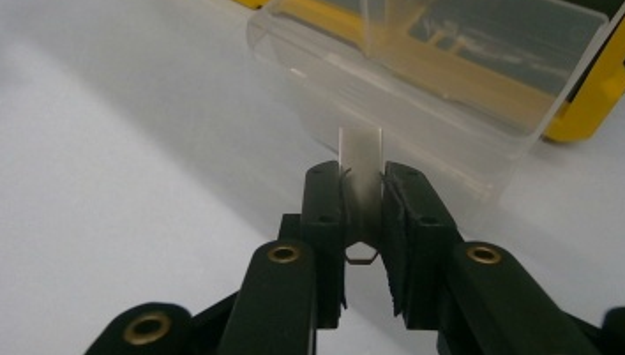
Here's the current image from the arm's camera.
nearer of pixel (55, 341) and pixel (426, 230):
Pixel (426, 230).
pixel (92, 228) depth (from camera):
23.8 cm.
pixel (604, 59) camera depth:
16.3 cm.
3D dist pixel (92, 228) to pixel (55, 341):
6.5 cm.
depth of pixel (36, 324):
21.1 cm.
